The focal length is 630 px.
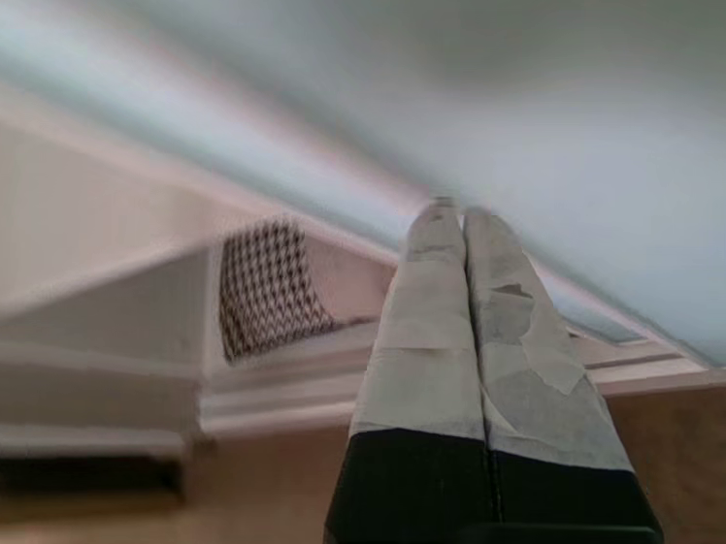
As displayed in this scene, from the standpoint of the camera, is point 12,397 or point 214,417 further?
point 214,417

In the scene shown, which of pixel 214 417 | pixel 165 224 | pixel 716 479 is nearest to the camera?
pixel 165 224

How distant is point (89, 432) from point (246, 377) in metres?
0.259

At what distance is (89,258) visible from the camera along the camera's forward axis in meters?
0.622

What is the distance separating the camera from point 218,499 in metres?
1.190

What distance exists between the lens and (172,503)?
1.224 meters

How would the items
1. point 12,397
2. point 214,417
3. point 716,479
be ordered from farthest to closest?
1. point 214,417
2. point 12,397
3. point 716,479

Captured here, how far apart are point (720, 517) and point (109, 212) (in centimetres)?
74.2

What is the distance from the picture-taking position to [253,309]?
0.994 m

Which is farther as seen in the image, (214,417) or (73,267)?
(214,417)

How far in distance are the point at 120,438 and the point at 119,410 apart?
0.148 feet

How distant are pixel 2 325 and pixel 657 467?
910 millimetres

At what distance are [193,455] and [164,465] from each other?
122 mm

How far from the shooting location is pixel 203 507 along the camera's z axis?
1.209m

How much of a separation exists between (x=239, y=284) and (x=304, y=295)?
0.142 meters

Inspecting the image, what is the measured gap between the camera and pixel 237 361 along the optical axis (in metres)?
1.146

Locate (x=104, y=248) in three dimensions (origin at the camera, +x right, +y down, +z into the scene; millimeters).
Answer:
(-245, -23, 610)

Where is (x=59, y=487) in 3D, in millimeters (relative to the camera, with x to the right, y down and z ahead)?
(-541, 385, 1157)

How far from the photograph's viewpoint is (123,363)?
1.063m

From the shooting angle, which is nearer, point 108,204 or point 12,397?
point 108,204

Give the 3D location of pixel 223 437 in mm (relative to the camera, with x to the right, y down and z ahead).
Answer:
(-262, 314, 1212)

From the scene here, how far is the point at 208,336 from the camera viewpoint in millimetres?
1189

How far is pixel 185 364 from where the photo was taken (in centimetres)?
114.9
